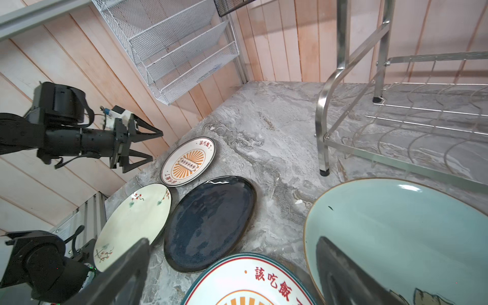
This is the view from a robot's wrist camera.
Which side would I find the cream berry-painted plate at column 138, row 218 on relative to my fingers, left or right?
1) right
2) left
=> 2
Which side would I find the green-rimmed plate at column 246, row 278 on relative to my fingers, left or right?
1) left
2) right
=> 2
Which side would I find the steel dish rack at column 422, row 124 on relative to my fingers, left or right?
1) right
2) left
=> 1
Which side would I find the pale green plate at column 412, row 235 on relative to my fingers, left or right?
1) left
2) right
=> 2
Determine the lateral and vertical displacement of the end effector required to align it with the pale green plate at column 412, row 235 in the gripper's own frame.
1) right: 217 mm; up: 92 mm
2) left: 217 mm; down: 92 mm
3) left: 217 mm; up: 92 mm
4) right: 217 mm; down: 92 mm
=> 4
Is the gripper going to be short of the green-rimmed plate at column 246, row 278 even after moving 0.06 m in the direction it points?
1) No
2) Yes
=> 2
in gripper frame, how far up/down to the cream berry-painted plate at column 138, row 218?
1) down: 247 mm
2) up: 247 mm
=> 1
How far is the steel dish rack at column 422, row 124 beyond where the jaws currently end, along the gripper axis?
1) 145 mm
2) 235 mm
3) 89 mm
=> 2
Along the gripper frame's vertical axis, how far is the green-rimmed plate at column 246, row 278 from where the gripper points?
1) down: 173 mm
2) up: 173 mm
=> 1
